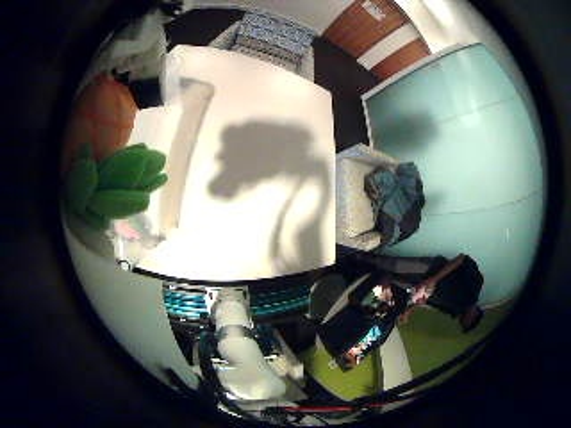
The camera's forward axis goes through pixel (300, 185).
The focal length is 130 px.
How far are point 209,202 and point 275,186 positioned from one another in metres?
0.192

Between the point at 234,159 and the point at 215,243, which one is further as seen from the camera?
the point at 234,159

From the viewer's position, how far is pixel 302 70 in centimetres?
89.4

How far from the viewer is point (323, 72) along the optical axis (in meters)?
2.094

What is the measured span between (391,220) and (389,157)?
24.63 inches

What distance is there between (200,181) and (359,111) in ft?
9.387

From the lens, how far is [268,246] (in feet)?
1.176

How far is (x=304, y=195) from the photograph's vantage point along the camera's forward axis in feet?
1.467

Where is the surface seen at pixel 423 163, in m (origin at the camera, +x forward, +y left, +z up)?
(1.430, -1.666, 0.254)

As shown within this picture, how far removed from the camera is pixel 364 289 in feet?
2.675

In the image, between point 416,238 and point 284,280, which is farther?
point 416,238

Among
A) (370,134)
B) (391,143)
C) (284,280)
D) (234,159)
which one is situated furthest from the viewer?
(370,134)

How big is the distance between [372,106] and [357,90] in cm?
69.6

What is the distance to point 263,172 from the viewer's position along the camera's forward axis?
0.389 metres

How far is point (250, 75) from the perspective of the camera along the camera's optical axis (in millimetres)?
410

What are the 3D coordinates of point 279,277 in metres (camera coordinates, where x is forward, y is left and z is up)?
(0.397, 0.081, -0.329)

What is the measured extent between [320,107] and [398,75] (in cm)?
249.2

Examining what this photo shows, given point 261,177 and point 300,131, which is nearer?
point 261,177

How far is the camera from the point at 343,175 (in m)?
1.082

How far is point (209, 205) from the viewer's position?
29.9 cm

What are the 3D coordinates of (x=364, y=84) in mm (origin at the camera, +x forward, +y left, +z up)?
(2931, -1690, 2635)

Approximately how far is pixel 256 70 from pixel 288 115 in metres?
0.247

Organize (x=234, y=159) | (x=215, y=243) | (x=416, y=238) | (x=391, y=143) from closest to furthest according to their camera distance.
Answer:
(x=215, y=243) < (x=234, y=159) < (x=416, y=238) < (x=391, y=143)
